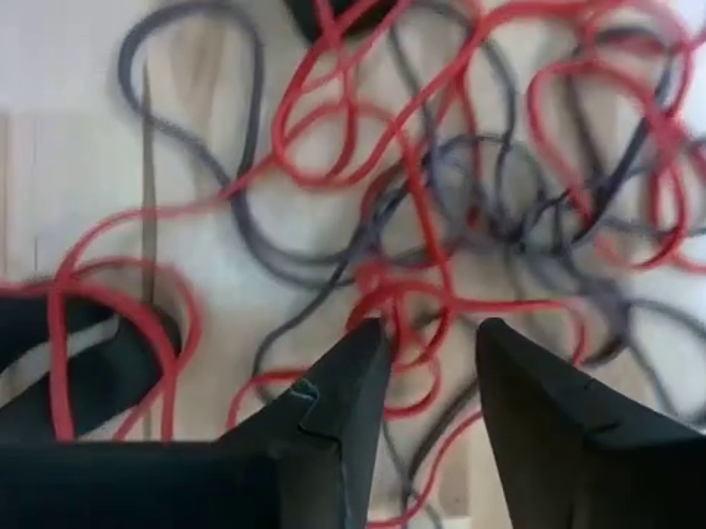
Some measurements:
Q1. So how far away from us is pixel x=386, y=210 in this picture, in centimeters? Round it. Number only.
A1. 13

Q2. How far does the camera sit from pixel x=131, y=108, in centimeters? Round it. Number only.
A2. 13

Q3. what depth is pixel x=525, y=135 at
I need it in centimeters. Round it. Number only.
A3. 13

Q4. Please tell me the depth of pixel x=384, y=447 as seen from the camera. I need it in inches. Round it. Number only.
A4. 5

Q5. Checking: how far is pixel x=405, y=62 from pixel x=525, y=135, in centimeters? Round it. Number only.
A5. 4

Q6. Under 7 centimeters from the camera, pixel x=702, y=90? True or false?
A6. false

